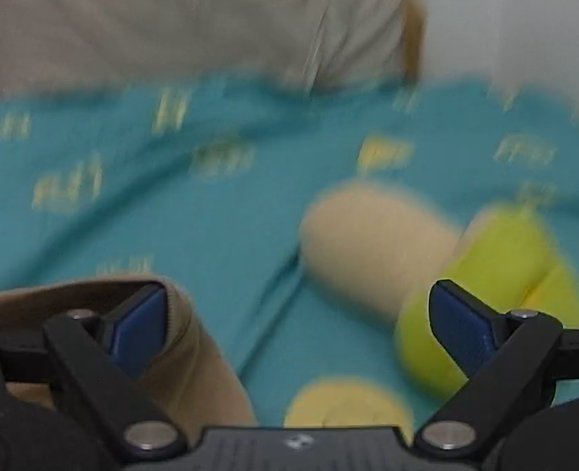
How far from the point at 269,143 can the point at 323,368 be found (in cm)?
32.9

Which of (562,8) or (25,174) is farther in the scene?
(562,8)

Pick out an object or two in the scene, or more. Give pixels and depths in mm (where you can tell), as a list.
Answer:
- yellow-green plush (499, 270): 205 mm
- shirt (205, 359)
- beige roll (373, 239): 289 mm

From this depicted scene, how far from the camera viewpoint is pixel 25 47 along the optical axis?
68.8 centimetres

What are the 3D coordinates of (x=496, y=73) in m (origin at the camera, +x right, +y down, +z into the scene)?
(0.478, -0.363, 1.061)

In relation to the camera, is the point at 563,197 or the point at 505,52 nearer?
the point at 563,197

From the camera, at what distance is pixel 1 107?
23.17 inches

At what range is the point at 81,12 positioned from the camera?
676 millimetres

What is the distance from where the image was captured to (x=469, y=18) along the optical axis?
98.8 cm

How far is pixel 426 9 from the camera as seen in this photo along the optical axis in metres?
0.967

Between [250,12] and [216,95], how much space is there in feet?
0.570

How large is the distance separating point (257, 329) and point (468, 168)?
1.158 feet

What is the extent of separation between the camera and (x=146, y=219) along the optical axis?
39.9 centimetres

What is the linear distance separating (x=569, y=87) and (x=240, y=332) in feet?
2.796

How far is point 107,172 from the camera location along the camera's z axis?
17.69 inches

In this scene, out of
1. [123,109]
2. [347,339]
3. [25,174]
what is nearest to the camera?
[347,339]

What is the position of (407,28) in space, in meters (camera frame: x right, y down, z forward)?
(0.218, -0.378, 0.868)

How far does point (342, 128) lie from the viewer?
0.619 m
